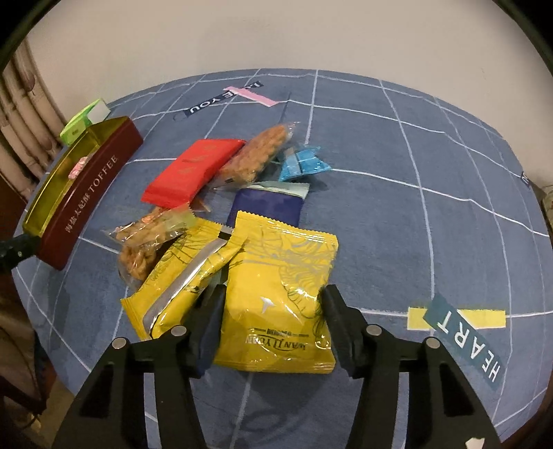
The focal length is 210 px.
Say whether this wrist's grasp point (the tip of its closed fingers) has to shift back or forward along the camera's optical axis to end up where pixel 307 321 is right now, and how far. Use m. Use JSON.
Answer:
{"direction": "back", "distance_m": 0.024}

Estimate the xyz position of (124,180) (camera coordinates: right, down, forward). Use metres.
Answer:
(-0.199, -0.071, 0.220)

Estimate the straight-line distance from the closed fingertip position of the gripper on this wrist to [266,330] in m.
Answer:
0.03

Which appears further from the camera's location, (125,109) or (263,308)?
(125,109)

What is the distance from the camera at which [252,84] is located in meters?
0.30

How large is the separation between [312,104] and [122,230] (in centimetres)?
27.2

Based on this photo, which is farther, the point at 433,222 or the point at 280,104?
the point at 280,104

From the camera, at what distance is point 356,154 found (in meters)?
0.20

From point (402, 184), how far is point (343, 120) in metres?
0.12

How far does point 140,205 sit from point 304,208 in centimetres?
17.1

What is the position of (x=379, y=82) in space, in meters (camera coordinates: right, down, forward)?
(0.199, -0.294, 0.297)

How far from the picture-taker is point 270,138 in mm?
180

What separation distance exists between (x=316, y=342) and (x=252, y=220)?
0.09 metres

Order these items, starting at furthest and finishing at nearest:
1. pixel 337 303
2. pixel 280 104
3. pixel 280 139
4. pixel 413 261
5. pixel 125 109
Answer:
pixel 125 109 > pixel 280 104 > pixel 280 139 > pixel 413 261 > pixel 337 303

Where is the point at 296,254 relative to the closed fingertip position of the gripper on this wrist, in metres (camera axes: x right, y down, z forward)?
(0.011, -0.024, 0.000)

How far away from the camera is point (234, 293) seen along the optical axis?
10.8 centimetres

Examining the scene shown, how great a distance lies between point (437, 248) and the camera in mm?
147

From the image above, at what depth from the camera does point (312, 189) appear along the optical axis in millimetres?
183

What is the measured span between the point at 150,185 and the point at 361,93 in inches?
12.92

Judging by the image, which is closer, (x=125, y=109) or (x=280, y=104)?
(x=280, y=104)

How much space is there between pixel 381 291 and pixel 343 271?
32 mm

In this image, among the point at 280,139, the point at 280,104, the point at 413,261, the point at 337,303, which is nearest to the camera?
the point at 337,303

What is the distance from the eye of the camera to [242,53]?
1.048ft

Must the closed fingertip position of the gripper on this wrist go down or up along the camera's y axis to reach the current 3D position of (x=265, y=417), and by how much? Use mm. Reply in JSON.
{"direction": "down", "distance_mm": 83}

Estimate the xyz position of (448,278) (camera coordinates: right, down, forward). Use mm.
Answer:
(144, 37, 133)

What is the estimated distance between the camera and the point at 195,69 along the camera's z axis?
361mm

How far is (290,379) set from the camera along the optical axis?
0.11 meters
